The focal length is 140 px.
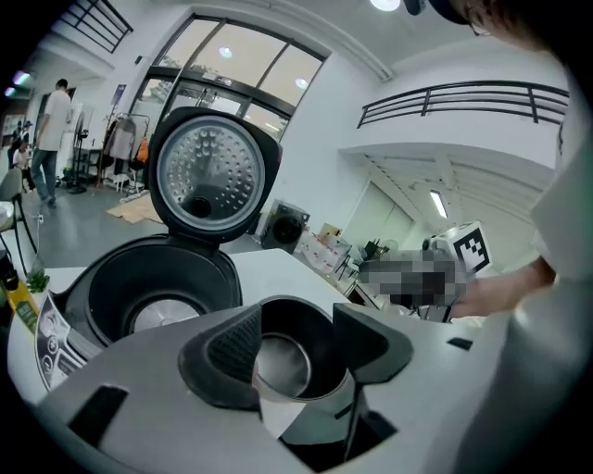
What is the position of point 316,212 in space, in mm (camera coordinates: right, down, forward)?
(441, -568, 3210)

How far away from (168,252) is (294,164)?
2828mm

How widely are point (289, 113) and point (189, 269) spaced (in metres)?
3.27

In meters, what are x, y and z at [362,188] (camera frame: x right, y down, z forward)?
(1.677, -1.248, 3.307)

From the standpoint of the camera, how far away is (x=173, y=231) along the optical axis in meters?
0.26

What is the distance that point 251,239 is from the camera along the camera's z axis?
2.50 meters

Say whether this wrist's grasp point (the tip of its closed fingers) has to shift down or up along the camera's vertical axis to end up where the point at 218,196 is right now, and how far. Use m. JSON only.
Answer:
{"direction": "up", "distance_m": 0.138}

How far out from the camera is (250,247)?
2264 millimetres

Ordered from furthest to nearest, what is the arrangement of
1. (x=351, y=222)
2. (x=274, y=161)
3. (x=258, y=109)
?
(x=351, y=222) > (x=258, y=109) > (x=274, y=161)

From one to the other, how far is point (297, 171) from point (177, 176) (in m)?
2.77

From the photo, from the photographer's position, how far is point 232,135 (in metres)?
0.21

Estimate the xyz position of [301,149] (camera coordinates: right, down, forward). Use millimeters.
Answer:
(83, -1749, 2534)

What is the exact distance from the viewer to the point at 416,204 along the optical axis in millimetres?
3838

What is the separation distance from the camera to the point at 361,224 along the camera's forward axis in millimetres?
3908

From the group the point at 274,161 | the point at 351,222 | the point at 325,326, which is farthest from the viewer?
the point at 351,222

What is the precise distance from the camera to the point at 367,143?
199.7 cm

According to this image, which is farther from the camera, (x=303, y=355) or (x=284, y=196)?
(x=284, y=196)

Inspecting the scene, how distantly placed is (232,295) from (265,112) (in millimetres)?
3310

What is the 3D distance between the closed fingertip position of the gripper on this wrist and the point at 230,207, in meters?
0.26

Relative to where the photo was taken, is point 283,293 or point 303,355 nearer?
point 303,355

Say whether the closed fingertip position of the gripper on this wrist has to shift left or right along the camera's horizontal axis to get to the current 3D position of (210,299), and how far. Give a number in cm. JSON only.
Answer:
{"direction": "left", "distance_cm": 20.1}

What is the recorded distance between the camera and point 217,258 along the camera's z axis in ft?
0.93

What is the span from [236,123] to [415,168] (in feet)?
10.45

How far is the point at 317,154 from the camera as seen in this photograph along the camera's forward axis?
264.3 centimetres

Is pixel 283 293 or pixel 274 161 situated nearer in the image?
pixel 274 161

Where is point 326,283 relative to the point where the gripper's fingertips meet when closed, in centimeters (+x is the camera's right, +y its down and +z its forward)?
(15.7, 21.3, 65.1)

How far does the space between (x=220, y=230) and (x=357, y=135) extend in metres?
3.15
